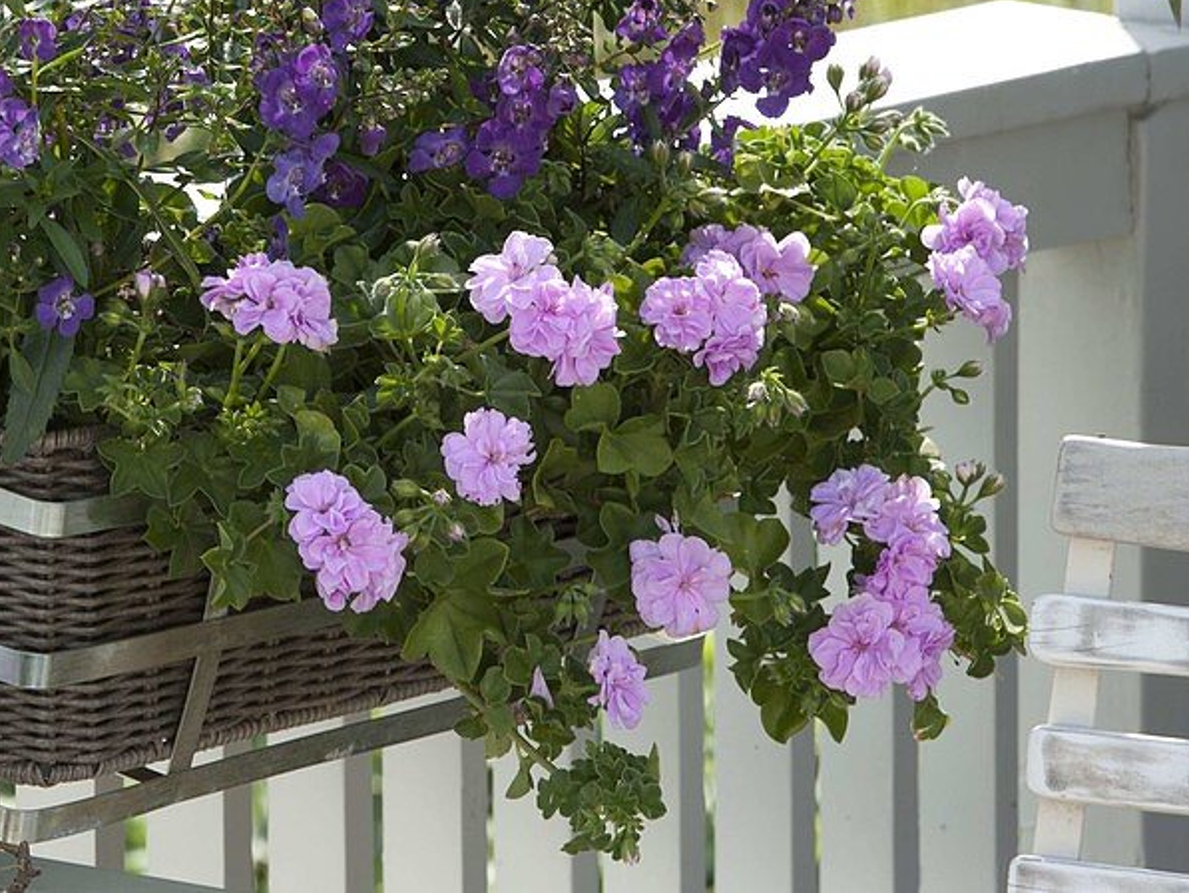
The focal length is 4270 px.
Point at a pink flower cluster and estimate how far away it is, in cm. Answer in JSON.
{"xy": [887, 589], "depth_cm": 211.4}
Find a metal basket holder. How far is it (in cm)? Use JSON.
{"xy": [64, 660], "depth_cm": 203.1}
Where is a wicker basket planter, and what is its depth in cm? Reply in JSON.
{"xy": [26, 608], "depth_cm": 205.0}
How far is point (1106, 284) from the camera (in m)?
2.926
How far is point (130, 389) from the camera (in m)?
1.993
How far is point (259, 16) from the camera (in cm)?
202.8
